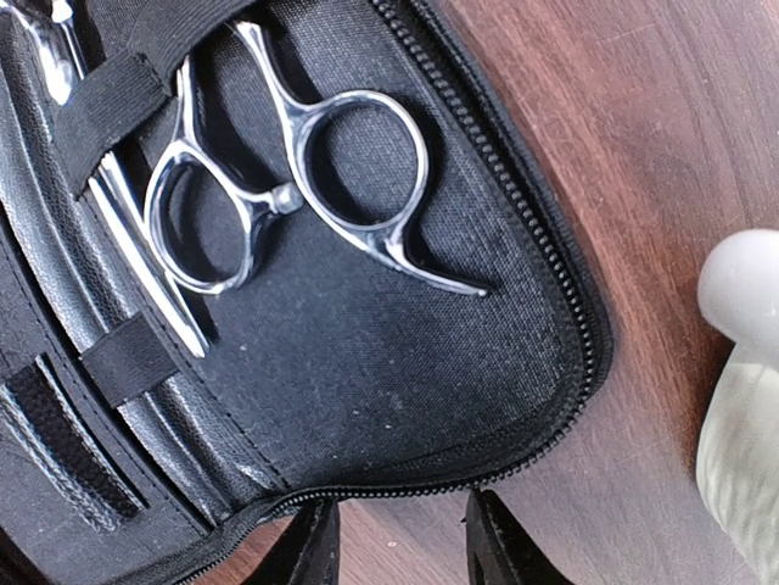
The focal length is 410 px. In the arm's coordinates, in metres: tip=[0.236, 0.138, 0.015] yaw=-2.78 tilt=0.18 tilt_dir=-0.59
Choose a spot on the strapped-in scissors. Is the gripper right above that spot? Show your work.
Strapped-in scissors: at (382, 240)
Spot straight below the gripper: (405, 490)
Gap right in the picture ≈ -0.002 m
Gap up in the picture ≈ 0.067 m
Picture right, in the arm's axes = (cos(yaw), sin(yaw)) = (cos(-2.78), sin(-2.78)) = (-0.935, -0.354)
Picture up, in the arm's axes = (-sin(yaw), cos(yaw)) = (0.354, -0.935)
Move = gap right × picture right + gap up × picture up = -0.002 × (-0.935, -0.354) + 0.067 × (0.354, -0.935) = (0.026, -0.062) m
Goal = tip + move = (0.236, 0.138) + (0.026, -0.062) = (0.262, 0.076) m
Length of the move = √(0.026² + (-0.062)²) = 0.067 m
Lined up (within 0.02 m)? 0.067 ≥ 0.02, so no
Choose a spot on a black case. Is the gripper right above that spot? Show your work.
Black case: at (353, 380)
Spot straight below the gripper: (405, 490)
Gap right in the picture ≈ -0.010 m
Gap up in the picture ≈ 0.038 m
Picture right, in the arm's axes = (cos(yaw), sin(yaw)) = (cos(-2.78), sin(-2.78)) = (-0.935, -0.354)
Picture up, in the arm's axes = (-sin(yaw), cos(yaw)) = (0.354, -0.935)
Move = gap right × picture right + gap up × picture up = -0.010 × (-0.935, -0.354) + 0.038 × (0.354, -0.935) = (0.023, -0.032) m
Goal = tip + move = (0.236, 0.138) + (0.023, -0.032) = (0.259, 0.106) m
Length of the move = √(0.023² + (-0.032)²) = 0.039 m
Lined up (within 0.02 m)? 0.039 ≥ 0.02, so no
